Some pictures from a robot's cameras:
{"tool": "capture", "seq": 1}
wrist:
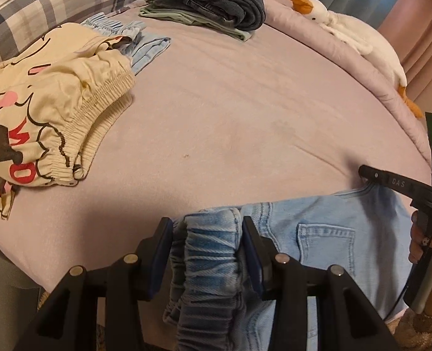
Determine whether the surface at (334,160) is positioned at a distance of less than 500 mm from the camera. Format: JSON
{"answer": true}

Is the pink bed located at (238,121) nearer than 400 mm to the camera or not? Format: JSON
{"answer": true}

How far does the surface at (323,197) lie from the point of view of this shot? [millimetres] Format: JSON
{"answer_mm": 177}

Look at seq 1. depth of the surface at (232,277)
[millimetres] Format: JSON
{"answer_mm": 90}

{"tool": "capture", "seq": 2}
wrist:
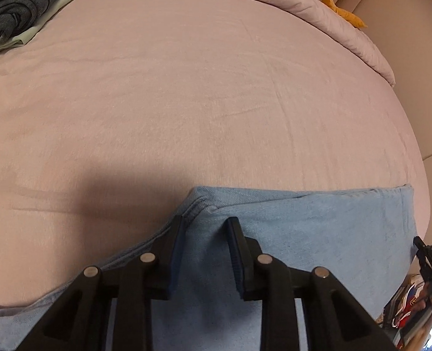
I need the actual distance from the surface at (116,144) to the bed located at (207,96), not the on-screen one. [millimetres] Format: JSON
{"answer_mm": 87}

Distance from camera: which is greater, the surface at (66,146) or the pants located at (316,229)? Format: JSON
{"answer": "pants located at (316,229)"}

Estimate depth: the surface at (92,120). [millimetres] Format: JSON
{"answer_mm": 120}

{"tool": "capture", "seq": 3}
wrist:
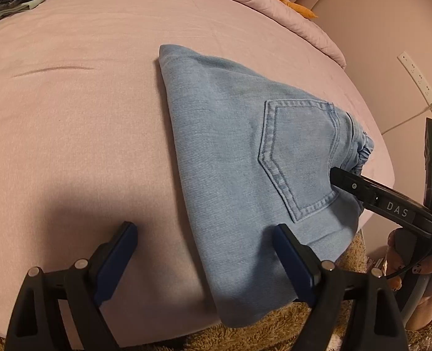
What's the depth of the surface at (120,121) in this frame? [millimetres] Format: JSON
{"answer_mm": 117}

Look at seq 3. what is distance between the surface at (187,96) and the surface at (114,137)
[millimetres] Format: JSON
{"answer_mm": 55}

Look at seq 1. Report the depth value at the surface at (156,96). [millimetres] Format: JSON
{"answer_mm": 182}

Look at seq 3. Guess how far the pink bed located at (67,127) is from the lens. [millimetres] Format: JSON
{"answer_mm": 98}

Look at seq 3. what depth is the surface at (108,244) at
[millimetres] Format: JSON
{"answer_mm": 76}

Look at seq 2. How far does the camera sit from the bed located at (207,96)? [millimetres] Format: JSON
{"answer_mm": 157}

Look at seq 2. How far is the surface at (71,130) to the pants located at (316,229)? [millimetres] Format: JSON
{"answer_mm": 211}

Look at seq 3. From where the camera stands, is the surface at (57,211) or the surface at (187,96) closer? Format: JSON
{"answer": "surface at (57,211)"}

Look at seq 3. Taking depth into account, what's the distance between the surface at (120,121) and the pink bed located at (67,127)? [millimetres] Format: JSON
{"answer_mm": 39}

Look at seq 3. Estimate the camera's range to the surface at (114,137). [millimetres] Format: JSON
{"answer_mm": 112}

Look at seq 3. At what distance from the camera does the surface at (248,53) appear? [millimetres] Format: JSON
{"answer_mm": 246}

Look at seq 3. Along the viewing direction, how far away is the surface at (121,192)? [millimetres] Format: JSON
{"answer_mm": 102}

